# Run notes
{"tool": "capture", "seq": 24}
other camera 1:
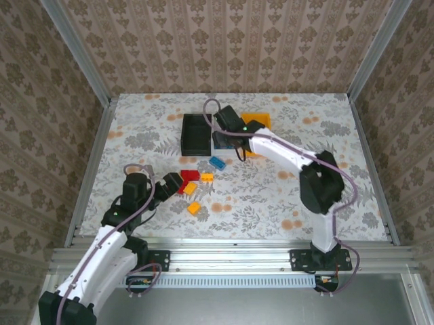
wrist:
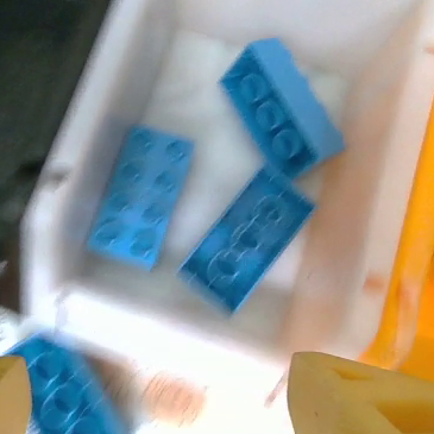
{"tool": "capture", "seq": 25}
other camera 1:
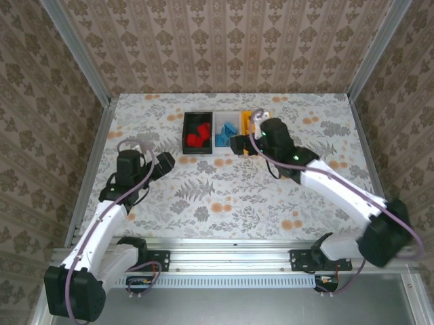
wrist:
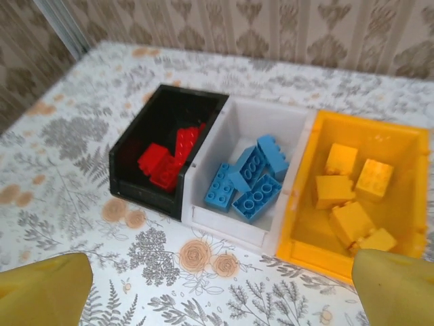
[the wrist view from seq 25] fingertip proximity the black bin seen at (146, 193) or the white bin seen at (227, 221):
white bin
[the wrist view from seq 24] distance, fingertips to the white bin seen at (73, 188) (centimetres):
8.9
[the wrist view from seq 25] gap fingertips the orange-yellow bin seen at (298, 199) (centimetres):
19.5
